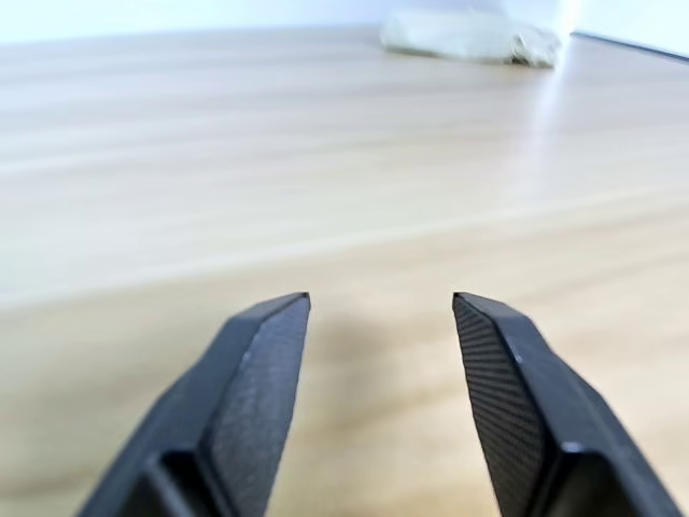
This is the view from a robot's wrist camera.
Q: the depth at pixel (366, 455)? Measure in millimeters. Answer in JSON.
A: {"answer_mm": 90}
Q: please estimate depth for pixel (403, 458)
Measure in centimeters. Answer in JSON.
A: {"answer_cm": 8.9}
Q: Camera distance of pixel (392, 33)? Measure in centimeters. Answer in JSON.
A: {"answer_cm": 43.4}
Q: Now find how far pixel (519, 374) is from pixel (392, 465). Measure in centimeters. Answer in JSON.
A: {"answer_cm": 4.7}
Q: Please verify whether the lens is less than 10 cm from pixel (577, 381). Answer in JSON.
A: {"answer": true}
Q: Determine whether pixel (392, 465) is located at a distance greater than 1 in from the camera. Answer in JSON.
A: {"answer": true}
